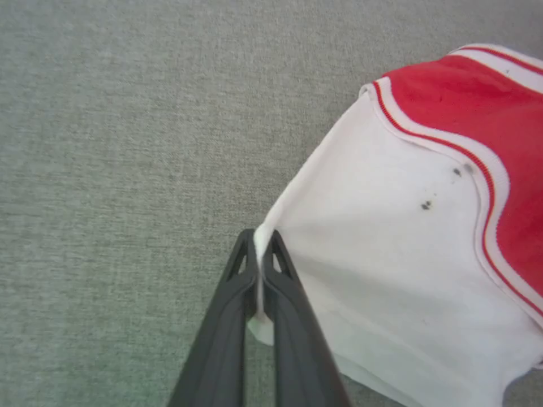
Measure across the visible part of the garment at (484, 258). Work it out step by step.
Real size ≈ 15.6 cm
Edges: (426, 63), (520, 375)
Size in the image = √((520 - 426)² + (375 - 63)²) = 326 px
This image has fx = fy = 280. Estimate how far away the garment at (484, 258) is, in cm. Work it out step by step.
Depth = focal length × real size / size in the image = 280 × 15.6 / 326 = 13.4 cm
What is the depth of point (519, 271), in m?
0.120
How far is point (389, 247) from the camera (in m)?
0.120
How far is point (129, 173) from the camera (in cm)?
11.9
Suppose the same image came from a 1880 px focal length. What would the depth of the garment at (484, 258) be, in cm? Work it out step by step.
Depth = focal length × real size / size in the image = 1880 × 15.6 / 326 = 90.0 cm
